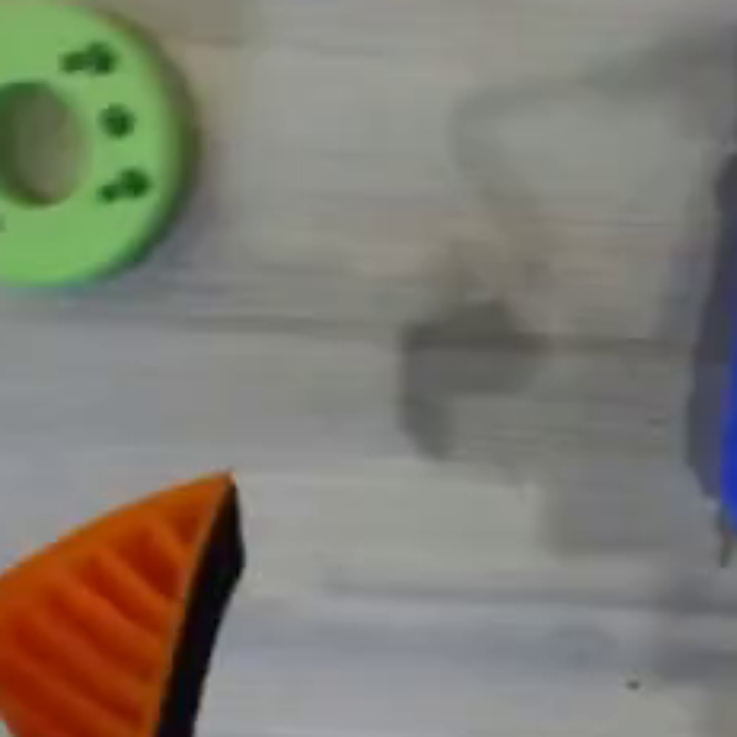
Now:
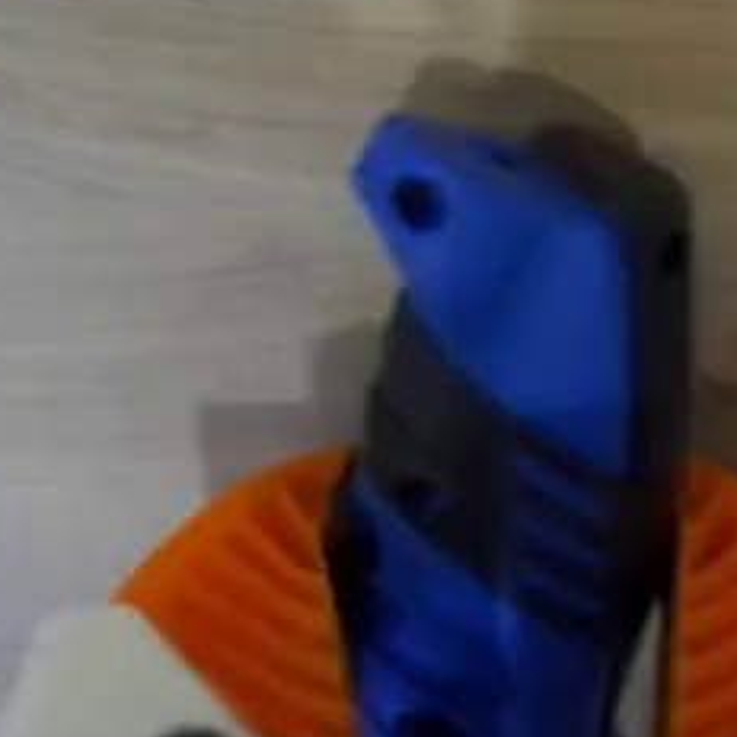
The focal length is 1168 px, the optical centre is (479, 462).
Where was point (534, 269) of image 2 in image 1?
out of view
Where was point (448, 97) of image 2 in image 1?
out of view
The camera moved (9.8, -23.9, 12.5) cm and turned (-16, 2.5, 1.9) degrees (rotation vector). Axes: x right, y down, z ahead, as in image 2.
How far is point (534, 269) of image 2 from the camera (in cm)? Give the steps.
Same point in image 1: out of view, so can't triangulate
Estimated depth: about 17.7 cm
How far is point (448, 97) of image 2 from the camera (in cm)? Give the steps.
Same point in image 1: out of view, so can't triangulate
Estimated depth: about 18.6 cm
